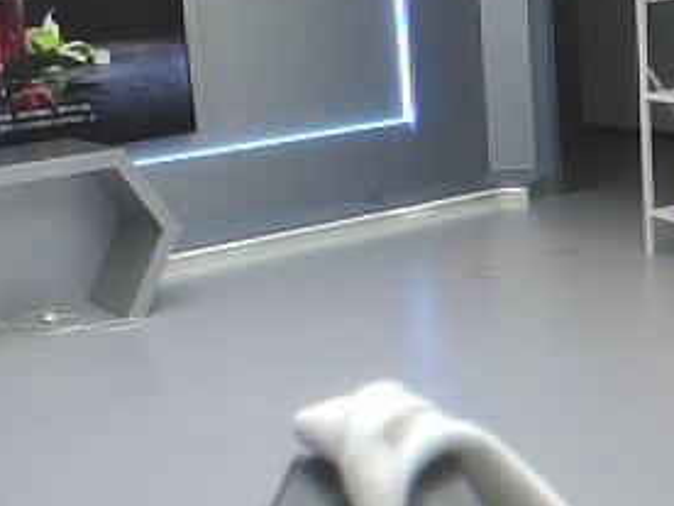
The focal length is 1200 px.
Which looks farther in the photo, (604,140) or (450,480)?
(604,140)

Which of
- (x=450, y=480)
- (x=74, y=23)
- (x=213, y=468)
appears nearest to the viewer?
(x=450, y=480)

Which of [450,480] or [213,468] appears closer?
[450,480]

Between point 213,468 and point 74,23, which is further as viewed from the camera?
point 74,23

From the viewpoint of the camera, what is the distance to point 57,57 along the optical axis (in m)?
5.469

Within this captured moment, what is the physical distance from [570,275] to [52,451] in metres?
2.401

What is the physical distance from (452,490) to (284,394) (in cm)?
408.6

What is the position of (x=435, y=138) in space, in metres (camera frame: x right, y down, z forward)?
(0.540, -0.628, 6.548)

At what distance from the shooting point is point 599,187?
691.0 centimetres

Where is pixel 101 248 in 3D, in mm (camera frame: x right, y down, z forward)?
(-1072, -24, 5540)

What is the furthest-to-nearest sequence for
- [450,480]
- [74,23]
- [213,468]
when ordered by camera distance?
[74,23]
[213,468]
[450,480]

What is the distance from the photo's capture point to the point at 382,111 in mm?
6368

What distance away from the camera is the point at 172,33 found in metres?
5.725

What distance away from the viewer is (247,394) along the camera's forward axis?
4.202 metres

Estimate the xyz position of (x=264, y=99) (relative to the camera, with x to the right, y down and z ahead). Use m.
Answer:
(-0.360, -0.772, 6.026)

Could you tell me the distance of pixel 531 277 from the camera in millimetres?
5253

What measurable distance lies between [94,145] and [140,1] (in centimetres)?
74.5

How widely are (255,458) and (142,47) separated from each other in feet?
8.627

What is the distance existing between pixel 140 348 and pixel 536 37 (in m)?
2.955

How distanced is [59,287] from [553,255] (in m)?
2.249

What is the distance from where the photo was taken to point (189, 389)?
4.322 m

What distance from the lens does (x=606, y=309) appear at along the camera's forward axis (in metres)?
4.730

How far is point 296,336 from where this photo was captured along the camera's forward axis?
4770mm
